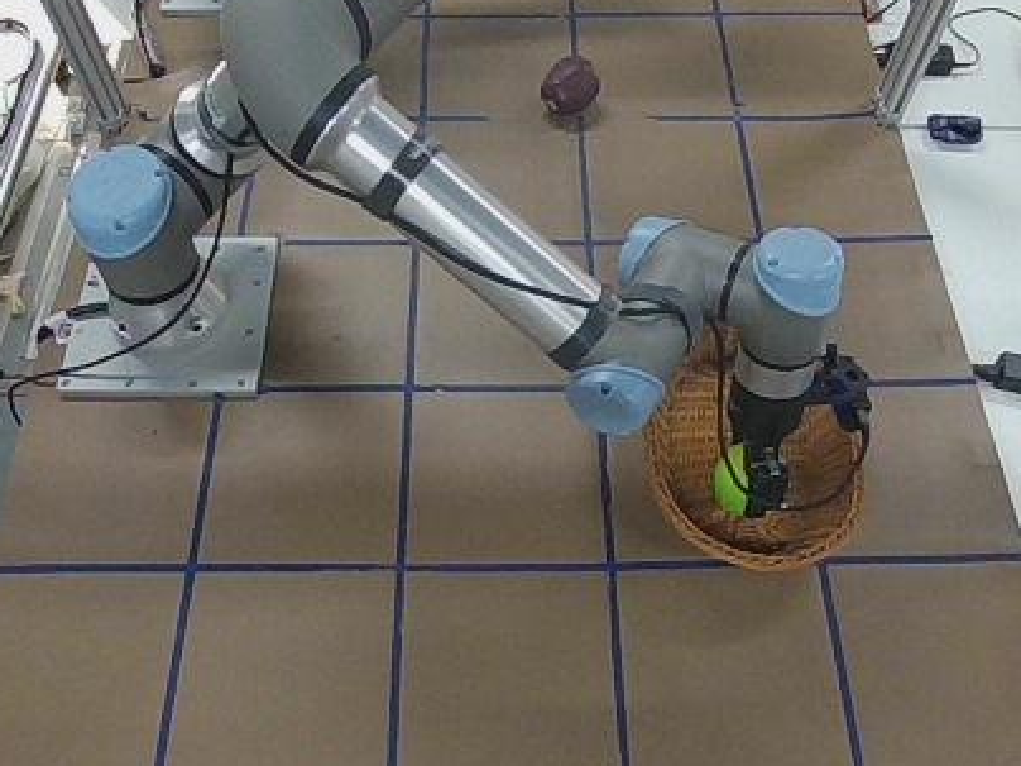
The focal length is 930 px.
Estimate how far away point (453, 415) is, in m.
1.164
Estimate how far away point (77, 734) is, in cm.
97.6
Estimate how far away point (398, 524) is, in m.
1.090
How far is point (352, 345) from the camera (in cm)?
122.0
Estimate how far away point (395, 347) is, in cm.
121.7
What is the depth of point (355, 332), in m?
1.226
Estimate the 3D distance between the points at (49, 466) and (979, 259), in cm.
131.3
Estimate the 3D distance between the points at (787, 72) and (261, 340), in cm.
91.5
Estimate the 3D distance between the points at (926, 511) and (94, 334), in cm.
105.2
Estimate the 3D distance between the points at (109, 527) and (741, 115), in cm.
107.1
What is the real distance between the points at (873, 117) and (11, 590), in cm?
133.4
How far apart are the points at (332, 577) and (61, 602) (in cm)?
30.3
